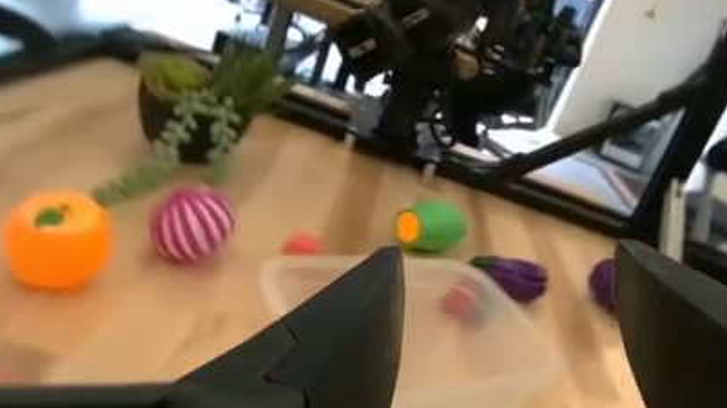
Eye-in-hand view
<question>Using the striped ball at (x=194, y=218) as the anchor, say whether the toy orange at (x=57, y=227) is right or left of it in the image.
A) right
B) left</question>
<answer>B</answer>
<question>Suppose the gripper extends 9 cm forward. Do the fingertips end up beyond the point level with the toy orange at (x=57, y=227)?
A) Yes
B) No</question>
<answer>B</answer>
